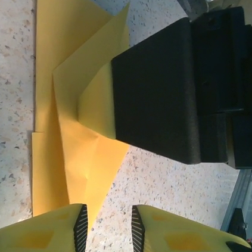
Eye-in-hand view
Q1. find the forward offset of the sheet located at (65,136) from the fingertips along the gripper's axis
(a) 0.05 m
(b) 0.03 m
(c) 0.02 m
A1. a

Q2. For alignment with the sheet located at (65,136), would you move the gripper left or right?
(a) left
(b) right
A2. a

